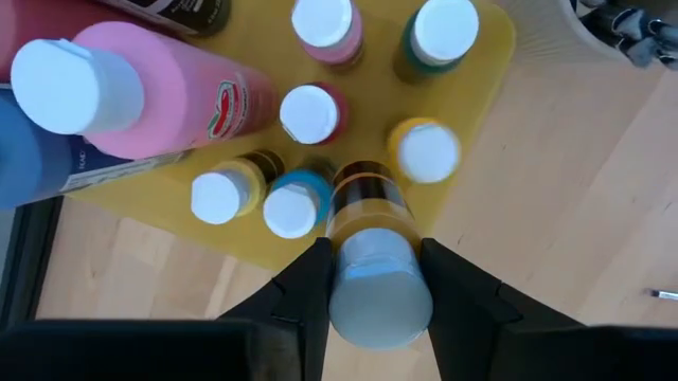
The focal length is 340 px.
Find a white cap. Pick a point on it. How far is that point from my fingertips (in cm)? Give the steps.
Where the fingertips would meet: at (374, 253), depth ≈ 11.0 cm
White cap: at (76, 83), depth ≈ 10.0 cm
Ahead = object depth - fingertip depth = 10.0 - 11.0 = -1.0 cm
Right of the fingertips ≈ -8.8 cm
Down from the fingertips ≈ -5.2 cm
Total distance = √(ahead² + right² + down²) = √((-1.0)² + (-8.8)² + (-5.2)²) = 10.3 cm
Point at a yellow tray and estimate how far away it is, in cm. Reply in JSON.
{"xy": [146, 197], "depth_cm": 26.0}
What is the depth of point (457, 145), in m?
0.157
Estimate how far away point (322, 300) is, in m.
0.078
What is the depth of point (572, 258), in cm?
26.9
